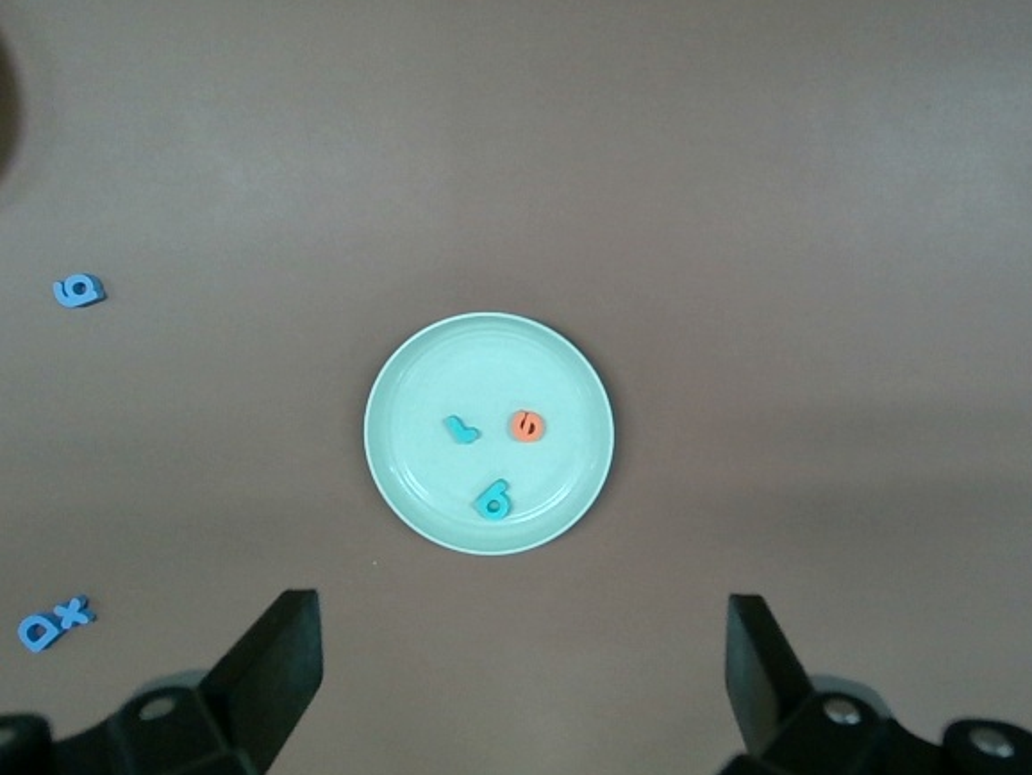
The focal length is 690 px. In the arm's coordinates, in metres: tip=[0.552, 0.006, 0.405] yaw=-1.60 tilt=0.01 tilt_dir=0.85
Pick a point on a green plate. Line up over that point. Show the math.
Green plate: pixel (557, 375)
Going straight down, the gripper lands at: (562, 378)
Gap right in the image ≈ -0.003 m
Gap up in the image ≈ 0.002 m
Image right, in the arm's axes = (cos(yaw), sin(yaw)) = (cos(-1.60), sin(-1.60)) = (-0.029, -1.000)
Image up, in the arm's axes = (-sin(yaw), cos(yaw)) = (1.000, -0.029)
Move = gap right × image right + gap up × image up = -0.003 × (-0.029, -1.000) + 0.002 × (1.000, -0.029) = (0.002, 0.003) m
Target = tip + move = (0.552, 0.006) + (0.002, 0.003) = (0.554, 0.009) m
Length of the move = √(0.002² + 0.003²) = 0.004 m
Lined up to begin with (within 0.02 m)? 0.004 < 0.02, so yes
